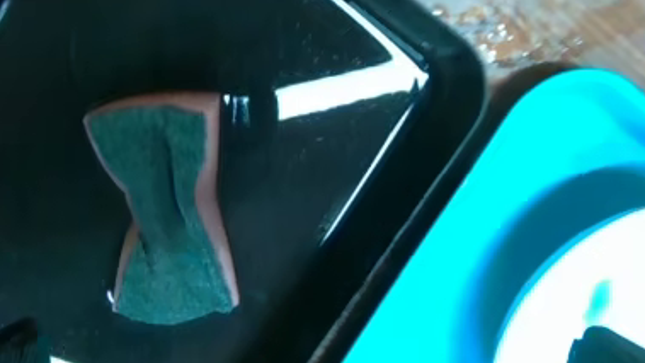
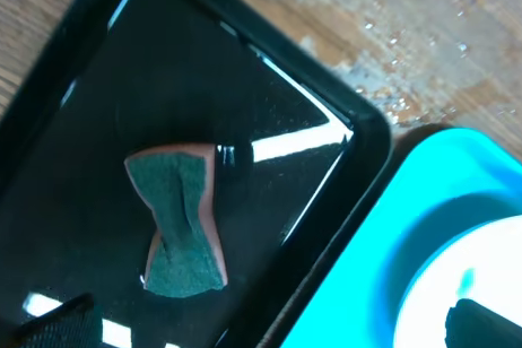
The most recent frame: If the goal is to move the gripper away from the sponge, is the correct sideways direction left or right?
right
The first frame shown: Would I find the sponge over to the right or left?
left
